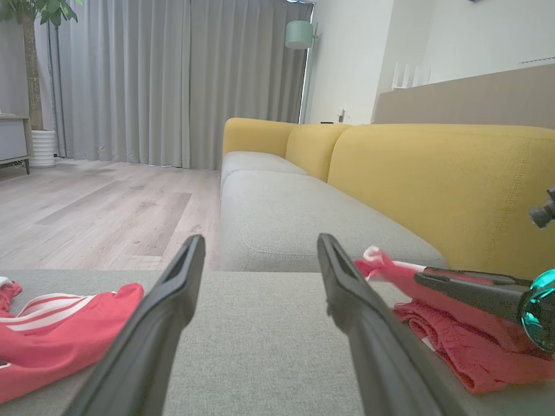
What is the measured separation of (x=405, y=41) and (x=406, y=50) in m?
0.050

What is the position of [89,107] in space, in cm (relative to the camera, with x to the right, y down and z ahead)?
(-223.4, -120.9, 323.9)

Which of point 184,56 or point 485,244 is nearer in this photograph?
point 485,244

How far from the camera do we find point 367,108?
1.989m

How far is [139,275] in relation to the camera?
0.404m

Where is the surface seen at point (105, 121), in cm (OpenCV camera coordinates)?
(-207.9, -105.1, 330.8)

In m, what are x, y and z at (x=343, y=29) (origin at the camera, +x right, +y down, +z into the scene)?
(0.568, -1.556, 2.529)

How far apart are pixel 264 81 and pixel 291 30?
685 millimetres

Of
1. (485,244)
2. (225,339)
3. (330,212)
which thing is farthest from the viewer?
(330,212)

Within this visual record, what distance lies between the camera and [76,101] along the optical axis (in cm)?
319.7

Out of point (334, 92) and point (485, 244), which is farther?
point (334, 92)

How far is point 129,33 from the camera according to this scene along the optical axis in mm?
3138

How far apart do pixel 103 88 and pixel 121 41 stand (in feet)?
1.840

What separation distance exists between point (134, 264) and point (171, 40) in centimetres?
308.0

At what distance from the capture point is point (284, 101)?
12.036 feet

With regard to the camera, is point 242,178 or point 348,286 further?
point 242,178

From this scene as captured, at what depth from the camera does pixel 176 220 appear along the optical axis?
170.2cm

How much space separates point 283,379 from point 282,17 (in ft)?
13.098

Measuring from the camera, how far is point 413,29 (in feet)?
5.933

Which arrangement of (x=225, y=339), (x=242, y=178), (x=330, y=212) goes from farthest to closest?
(x=242, y=178) → (x=330, y=212) → (x=225, y=339)

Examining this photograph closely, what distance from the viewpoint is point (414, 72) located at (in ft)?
6.013

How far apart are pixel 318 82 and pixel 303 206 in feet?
8.368

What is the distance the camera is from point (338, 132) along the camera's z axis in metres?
1.762
